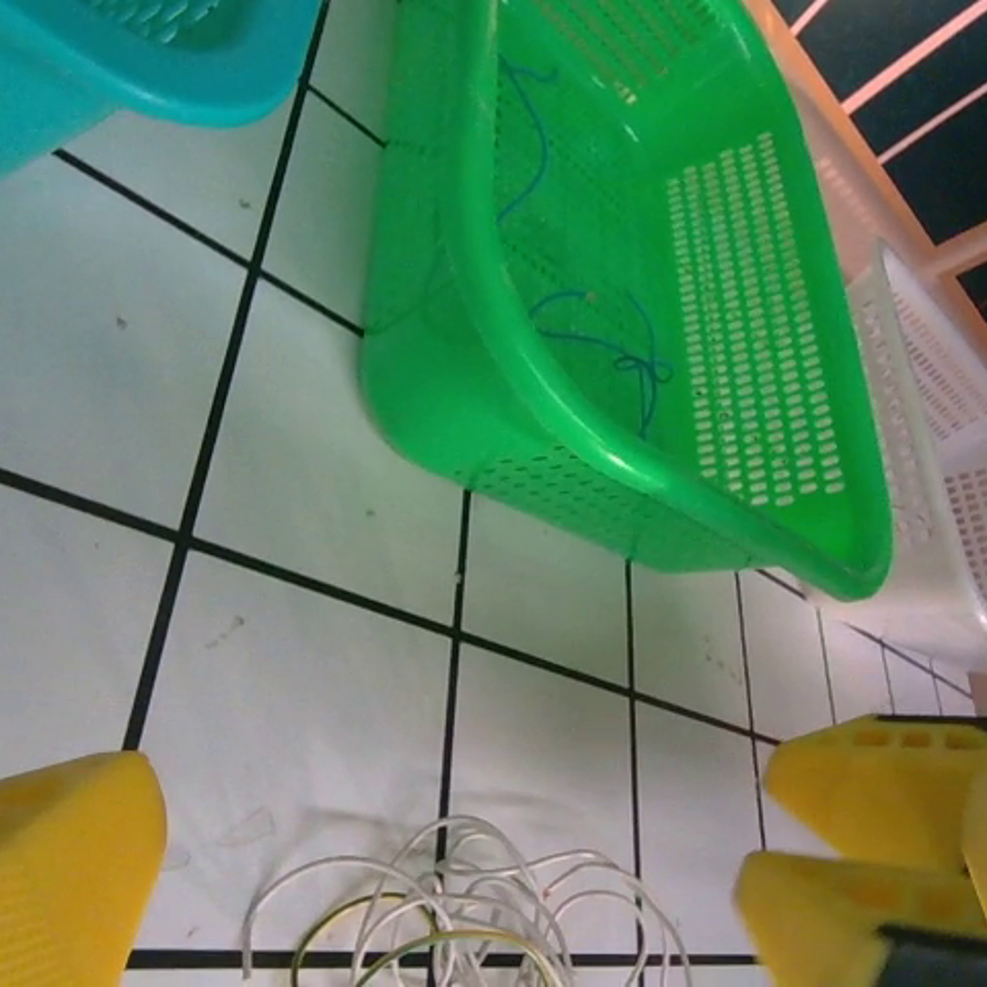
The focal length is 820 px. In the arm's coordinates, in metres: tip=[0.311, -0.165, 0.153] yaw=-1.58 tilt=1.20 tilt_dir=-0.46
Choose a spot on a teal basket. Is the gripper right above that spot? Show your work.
Teal basket: pixel (3, 81)
Where the gripper would land: (60, 874)
Gap right in the picture ~ -0.075 m
Gap up in the picture ~ 0.122 m
Picture right, in the arm's axes = (cos(yaw), sin(yaw)) = (cos(-1.58), sin(-1.58)) = (-0.009, -1.000)
Picture up, in the arm's axes = (-sin(yaw), cos(yaw)) = (1.000, -0.009)
Move = gap right * picture right + gap up * picture up = -0.075 * (-0.009, -1.000) + 0.122 * (1.000, -0.009) = (0.123, 0.074) m
Goal = tip + move = (0.311, -0.165) + (0.123, 0.074) = (0.434, -0.091) m
Length of the move = sqrt(0.123**2 + 0.074**2) = 0.144 m
Lined up (within 0.02 m)? 0.144 >= 0.02, so no
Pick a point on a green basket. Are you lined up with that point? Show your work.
Green basket: pixel (609, 340)
Where the gripper would land: (60, 874)
Gap right in the picture ~ 0.187 m
Gap up in the picture ~ 0.267 m
Picture right, in the arm's axes = (cos(yaw), sin(yaw)) = (cos(-1.58), sin(-1.58)) = (-0.009, -1.000)
Picture up, in the arm's axes = (-sin(yaw), cos(yaw)) = (1.000, -0.009)
Move = gap right * picture right + gap up * picture up = 0.187 * (-0.009, -1.000) + 0.267 * (1.000, -0.009) = (0.265, -0.189) m
Goal = tip + move = (0.311, -0.165) + (0.265, -0.189) = (0.576, -0.354) m
Length of the move = sqrt(0.265**2 + (-0.189)**2) = 0.325 m
Lined up (within 0.02 m)? 0.325 >= 0.02, so no
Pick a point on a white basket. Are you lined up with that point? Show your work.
White basket: pixel (953, 570)
Where the gripper would land: (60, 874)
Gap right in the picture ~ 0.347 m
Gap up in the picture ~ 0.163 m
Picture right, in the arm's axes = (cos(yaw), sin(yaw)) = (cos(-1.58), sin(-1.58)) = (-0.009, -1.000)
Picture up, in the arm's axes = (-sin(yaw), cos(yaw)) = (1.000, -0.009)
Move = gap right * picture right + gap up * picture up = 0.347 * (-0.009, -1.000) + 0.163 * (1.000, -0.009) = (0.160, -0.348) m
Goal = tip + move = (0.311, -0.165) + (0.160, -0.348) = (0.471, -0.513) m
Length of the move = sqrt(0.160**2 + (-0.348)**2) = 0.383 m
Lined up (within 0.02 m)? 0.383 >= 0.02, so no
